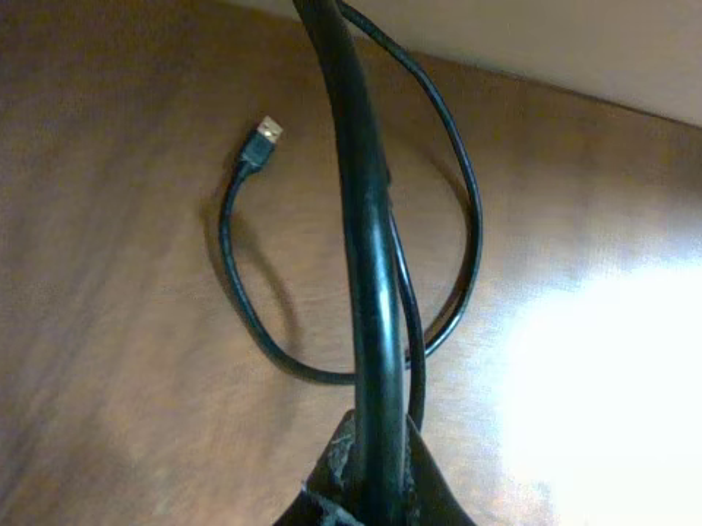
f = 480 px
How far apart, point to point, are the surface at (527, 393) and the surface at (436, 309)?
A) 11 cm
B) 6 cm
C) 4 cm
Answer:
B)
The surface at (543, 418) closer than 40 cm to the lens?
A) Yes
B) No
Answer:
A)
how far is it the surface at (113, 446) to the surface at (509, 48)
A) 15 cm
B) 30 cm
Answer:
B)
